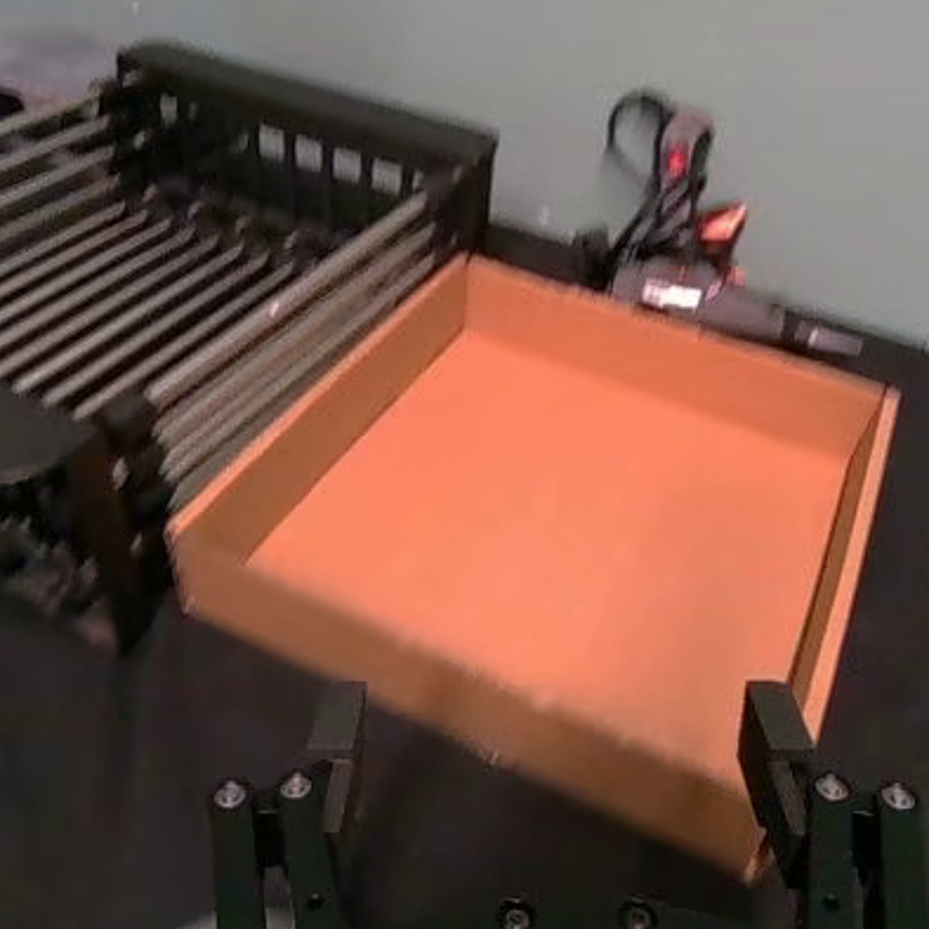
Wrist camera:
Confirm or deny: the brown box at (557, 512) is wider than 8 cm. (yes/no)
Yes.
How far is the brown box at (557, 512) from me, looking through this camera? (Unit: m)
0.360 m.
